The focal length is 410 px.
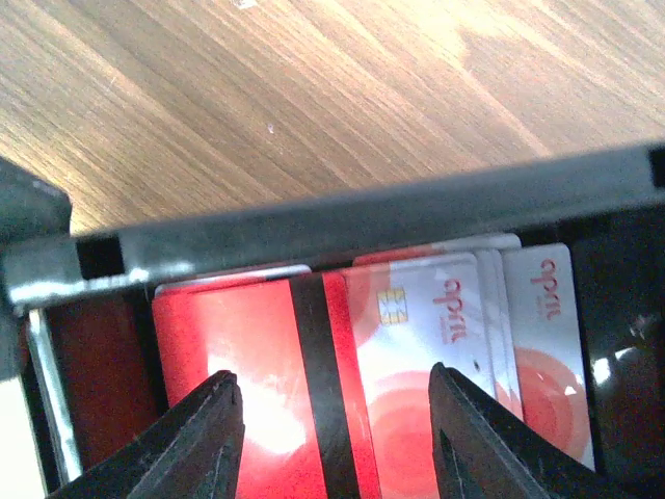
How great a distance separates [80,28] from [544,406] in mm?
196

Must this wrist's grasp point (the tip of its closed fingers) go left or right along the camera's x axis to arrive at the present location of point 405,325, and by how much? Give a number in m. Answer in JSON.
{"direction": "right", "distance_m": 0.021}

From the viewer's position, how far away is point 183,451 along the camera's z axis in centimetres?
6.5

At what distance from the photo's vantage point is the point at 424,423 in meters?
0.12

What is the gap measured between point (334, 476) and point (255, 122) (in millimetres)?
118

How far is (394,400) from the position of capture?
0.406ft

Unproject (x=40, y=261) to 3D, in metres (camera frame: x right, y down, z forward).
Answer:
(-0.045, 0.002, 0.061)

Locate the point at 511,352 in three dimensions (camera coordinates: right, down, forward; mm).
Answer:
(54, 31, 124)

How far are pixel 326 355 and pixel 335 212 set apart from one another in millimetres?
72

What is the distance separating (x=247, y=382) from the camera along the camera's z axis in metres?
0.12

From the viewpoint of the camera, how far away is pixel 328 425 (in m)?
0.12

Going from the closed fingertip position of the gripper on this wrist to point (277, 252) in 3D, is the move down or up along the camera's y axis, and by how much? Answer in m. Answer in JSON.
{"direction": "up", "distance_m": 0.033}

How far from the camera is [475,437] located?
70 mm

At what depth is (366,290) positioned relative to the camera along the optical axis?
0.396 ft

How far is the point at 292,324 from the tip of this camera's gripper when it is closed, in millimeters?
31

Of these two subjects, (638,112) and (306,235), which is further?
(638,112)

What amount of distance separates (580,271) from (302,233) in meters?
0.10

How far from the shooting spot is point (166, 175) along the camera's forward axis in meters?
0.14

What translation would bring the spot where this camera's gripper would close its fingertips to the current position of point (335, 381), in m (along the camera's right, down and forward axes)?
(0.000, 0.007, 0.028)

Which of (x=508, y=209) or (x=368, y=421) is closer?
(x=508, y=209)

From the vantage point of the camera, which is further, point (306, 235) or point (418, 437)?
point (418, 437)

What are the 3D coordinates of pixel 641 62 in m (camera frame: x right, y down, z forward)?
(0.106, -0.065, 0.139)

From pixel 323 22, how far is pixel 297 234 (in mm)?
106

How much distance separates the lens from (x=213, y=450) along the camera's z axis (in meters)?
0.08
